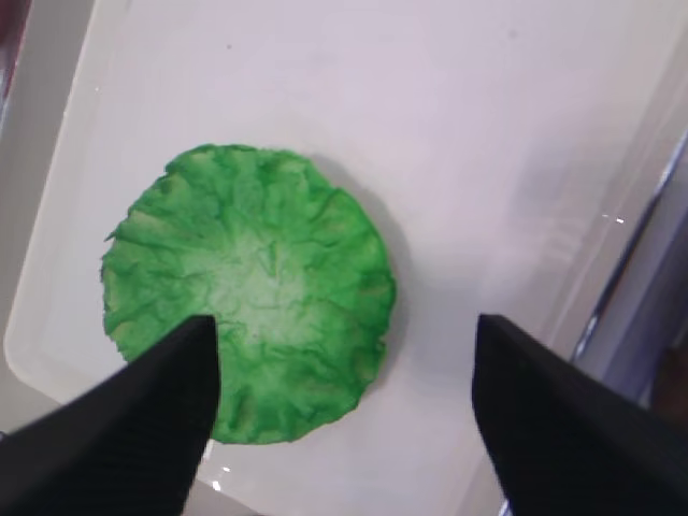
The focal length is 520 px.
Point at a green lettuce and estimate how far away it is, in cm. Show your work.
Pixel: (242, 237)
Opposite edges: (143, 193), (363, 389)
Span in pixels = sqrt((363 - 143)**2 + (389 - 193)**2) = 295 px
True span ~ 11.8 cm
Depth = focal length * true span / span in pixels = 520 * 11.8 / 295 = 20.8 cm
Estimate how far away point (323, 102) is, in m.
0.215
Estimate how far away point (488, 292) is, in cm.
20.4
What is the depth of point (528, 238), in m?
0.199
